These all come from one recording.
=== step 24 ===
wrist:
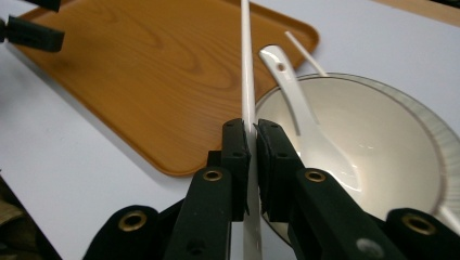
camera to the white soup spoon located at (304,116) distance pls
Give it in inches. roughly 6.8 inches
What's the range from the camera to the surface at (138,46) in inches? roughly 12.4 inches
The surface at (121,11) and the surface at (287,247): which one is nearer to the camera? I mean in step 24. the surface at (287,247)
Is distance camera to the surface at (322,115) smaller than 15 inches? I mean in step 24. yes
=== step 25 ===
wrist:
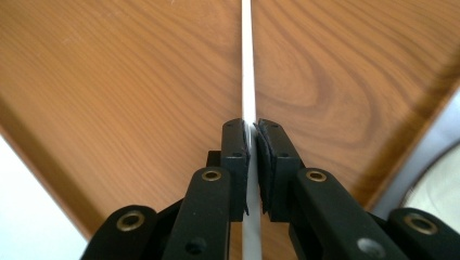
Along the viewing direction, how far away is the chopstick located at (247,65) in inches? roughly 4.6 inches
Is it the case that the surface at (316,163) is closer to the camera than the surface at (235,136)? no
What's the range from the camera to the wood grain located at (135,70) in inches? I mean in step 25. roughly 5.3 inches
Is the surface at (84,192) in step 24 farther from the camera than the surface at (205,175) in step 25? yes
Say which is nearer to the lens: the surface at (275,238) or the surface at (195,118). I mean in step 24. the surface at (275,238)
